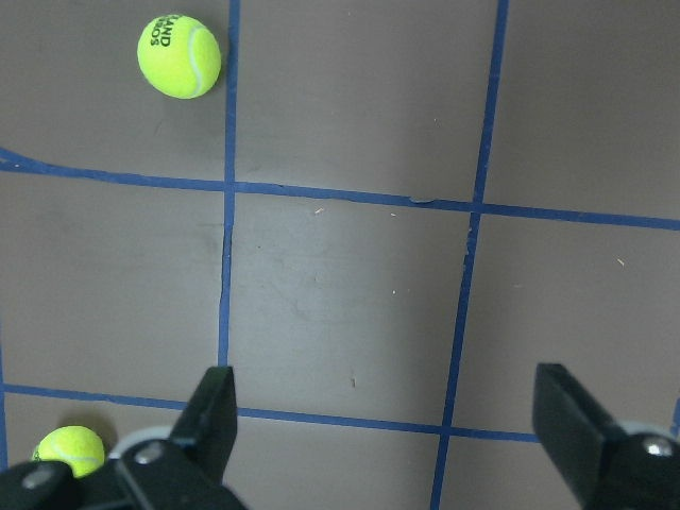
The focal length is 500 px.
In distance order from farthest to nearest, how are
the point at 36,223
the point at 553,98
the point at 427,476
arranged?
1. the point at 427,476
2. the point at 36,223
3. the point at 553,98

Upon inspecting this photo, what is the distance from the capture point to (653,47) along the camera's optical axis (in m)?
0.44

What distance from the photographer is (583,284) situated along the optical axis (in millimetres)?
490

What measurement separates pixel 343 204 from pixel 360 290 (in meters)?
0.09

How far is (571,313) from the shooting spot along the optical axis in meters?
0.50

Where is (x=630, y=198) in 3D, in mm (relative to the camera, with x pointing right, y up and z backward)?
(268, 53, -472)

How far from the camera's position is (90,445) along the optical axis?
19.96 inches

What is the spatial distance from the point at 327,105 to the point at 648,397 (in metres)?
0.44

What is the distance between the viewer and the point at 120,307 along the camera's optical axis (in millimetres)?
505

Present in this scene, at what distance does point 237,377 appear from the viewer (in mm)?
518

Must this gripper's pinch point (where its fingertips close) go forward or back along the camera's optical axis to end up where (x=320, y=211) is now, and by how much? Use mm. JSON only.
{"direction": "forward", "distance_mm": 321}

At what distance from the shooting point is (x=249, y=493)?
546 mm

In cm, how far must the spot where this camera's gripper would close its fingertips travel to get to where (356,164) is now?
33.5

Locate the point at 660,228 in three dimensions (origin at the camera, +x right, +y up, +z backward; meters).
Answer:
(0.300, 0.023, -0.477)

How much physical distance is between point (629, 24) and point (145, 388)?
1.920ft

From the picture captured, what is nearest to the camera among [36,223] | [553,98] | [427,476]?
[553,98]

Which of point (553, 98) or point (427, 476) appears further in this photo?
point (427, 476)

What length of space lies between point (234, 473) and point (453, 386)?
256 mm

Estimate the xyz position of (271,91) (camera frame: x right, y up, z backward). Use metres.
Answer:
(-0.071, 0.149, -0.459)

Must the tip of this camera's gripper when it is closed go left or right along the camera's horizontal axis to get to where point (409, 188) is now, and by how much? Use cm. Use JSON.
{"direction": "right", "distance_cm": 4.6}

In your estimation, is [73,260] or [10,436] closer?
[73,260]

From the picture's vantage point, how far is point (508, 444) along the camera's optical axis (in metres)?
0.53

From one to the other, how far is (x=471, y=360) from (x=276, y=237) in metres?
0.23

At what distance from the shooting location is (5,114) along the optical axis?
46.8cm

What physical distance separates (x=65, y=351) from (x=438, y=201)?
0.41 meters

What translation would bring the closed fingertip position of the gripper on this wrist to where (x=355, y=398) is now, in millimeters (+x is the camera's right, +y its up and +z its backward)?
(-5, -114, -361)

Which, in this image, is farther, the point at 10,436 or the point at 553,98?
the point at 10,436
